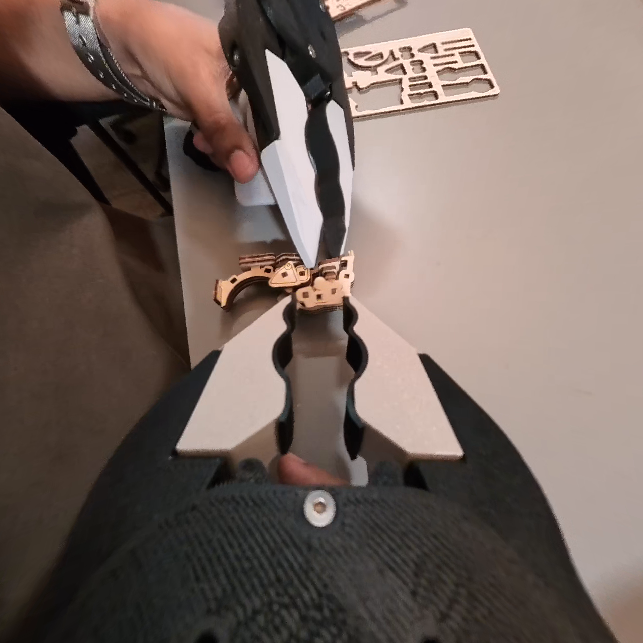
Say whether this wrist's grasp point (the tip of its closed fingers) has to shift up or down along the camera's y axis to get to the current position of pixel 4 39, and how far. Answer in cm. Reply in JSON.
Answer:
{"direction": "up", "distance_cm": 18.5}

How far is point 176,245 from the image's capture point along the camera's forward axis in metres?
0.22

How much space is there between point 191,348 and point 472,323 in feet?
0.59

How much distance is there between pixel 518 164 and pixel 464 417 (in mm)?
225

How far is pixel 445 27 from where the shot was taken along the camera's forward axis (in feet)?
0.85

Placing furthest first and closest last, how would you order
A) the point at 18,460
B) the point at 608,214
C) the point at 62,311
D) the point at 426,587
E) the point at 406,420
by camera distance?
the point at 608,214
the point at 62,311
the point at 18,460
the point at 406,420
the point at 426,587

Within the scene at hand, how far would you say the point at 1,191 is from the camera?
0.15 m

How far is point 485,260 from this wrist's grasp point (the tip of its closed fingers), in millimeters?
118

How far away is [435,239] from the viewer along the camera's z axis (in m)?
0.19

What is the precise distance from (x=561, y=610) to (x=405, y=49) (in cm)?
36.8

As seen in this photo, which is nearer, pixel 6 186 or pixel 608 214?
pixel 6 186

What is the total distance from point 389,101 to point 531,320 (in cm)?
21.4

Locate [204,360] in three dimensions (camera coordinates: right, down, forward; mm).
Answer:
(-39, 13, 89)

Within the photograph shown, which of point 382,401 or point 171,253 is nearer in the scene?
point 382,401

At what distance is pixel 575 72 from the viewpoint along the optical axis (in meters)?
0.23

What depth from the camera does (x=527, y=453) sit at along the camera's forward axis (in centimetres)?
14.5

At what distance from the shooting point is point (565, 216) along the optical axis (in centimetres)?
18.7

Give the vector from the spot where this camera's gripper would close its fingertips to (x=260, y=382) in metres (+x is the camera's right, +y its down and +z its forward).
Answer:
(-0.018, 0.033, -0.071)

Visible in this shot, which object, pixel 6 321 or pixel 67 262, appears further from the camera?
pixel 67 262

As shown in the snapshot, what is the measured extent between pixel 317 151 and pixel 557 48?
259 millimetres

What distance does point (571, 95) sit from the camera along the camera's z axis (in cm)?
22.0

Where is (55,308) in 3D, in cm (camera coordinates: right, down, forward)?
(-14.4, -0.7, 14.6)

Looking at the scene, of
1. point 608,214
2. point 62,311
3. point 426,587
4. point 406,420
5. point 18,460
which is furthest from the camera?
point 608,214

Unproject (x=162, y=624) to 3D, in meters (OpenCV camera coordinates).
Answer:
(-0.022, 0.042, 0.038)

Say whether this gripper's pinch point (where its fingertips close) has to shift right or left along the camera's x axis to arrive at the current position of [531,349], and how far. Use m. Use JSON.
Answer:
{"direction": "right", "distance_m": 0.126}

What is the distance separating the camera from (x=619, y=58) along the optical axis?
0.748 feet
